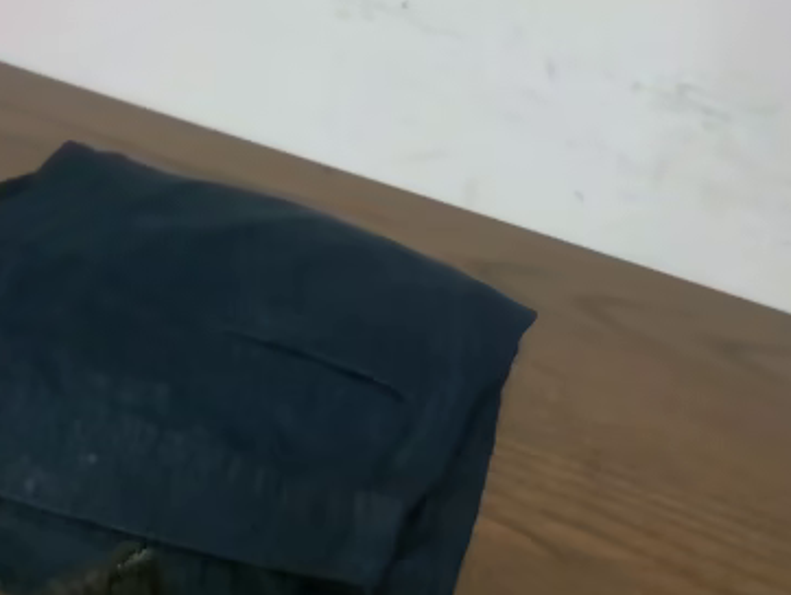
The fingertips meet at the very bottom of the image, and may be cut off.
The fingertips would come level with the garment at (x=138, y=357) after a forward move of 0.176m.
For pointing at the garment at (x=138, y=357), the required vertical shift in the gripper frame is down.
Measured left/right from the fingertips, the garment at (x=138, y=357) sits 0.144m to the left.
